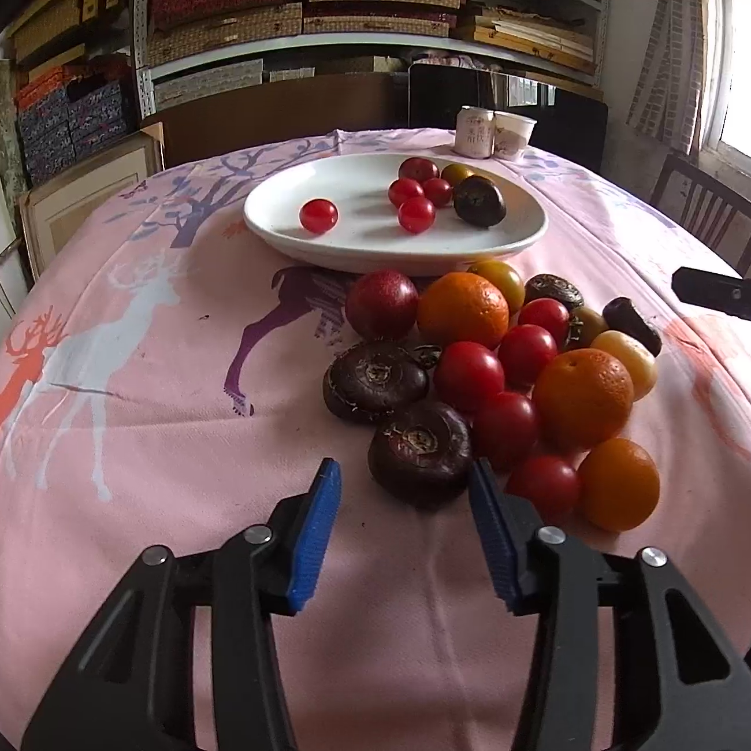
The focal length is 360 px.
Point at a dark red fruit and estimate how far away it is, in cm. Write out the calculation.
Position in the image: (380, 306)
Opposite edges: (345, 305), (417, 305)
Size in the image = 417 − 345 = 72 px
Actual size ≈ 3.6 cm
Depth = focal length × actual size ÷ size in the image = 360 × 3.6 ÷ 72 = 18.0 cm
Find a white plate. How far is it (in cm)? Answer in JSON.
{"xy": [368, 238], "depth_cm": 26.1}
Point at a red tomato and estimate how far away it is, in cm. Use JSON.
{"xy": [506, 428], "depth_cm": 13.1}
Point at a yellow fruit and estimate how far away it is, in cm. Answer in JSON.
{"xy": [625, 348], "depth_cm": 15.2}
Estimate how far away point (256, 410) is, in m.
0.159
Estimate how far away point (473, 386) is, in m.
0.147
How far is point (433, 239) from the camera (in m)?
0.265
